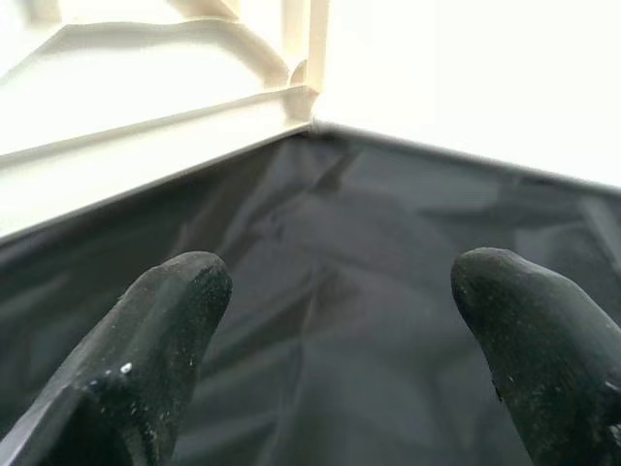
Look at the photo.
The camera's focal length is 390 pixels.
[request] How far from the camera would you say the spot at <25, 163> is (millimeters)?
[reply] Roughly 246 millimeters from the viewpoint.
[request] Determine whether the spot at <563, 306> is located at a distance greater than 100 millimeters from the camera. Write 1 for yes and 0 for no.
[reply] 0
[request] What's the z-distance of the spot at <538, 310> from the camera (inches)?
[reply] Approximately 2.7 inches.
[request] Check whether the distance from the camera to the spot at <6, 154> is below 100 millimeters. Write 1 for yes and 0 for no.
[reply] 0
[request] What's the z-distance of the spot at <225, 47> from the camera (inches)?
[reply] Maybe 14.0 inches.
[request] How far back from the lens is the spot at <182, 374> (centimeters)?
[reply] I'd estimate 7.3 centimeters.
